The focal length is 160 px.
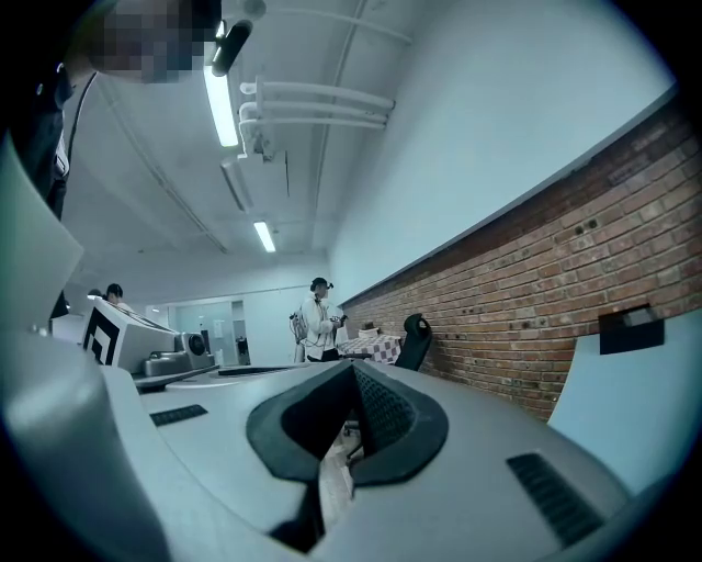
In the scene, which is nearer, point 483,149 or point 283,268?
point 483,149

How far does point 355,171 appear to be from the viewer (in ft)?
6.736

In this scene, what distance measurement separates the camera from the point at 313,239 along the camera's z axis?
4.004 m

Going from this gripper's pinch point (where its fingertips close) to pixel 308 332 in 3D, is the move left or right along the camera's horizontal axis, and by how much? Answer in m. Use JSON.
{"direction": "left", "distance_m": 0.505}

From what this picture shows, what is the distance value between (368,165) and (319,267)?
10.314 feet

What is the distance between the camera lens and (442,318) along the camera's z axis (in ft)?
3.952

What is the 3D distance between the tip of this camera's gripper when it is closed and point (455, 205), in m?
1.067

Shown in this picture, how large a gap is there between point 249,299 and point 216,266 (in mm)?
1386

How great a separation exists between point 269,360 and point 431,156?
4.720 metres

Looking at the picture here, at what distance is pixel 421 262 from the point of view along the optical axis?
1.380 metres

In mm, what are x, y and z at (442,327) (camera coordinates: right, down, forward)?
(716, 389, 1208)

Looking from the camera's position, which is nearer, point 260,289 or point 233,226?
point 233,226

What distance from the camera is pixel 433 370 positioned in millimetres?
1311

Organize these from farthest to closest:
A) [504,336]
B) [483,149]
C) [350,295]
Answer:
[350,295] > [504,336] > [483,149]

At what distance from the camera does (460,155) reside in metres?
0.713

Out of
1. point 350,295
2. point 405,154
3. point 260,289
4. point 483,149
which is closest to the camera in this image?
point 483,149

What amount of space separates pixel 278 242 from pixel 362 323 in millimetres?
2727

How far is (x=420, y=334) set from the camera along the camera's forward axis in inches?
43.83

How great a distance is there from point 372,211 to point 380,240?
0.375 metres

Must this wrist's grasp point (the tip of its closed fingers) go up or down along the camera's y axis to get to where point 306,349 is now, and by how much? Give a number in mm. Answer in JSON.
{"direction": "down", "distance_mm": 759}

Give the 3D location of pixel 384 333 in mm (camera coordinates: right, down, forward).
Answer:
(429, 744, 2199)

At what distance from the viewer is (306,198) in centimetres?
268.3

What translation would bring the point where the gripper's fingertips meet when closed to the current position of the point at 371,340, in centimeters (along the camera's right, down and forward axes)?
(22.6, 69.9, 183.4)

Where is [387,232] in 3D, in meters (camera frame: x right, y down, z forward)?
(0.341, -0.467, 1.587)

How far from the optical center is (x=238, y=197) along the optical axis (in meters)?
1.769

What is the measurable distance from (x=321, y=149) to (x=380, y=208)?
45.36 inches

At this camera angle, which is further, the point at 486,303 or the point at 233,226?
the point at 233,226
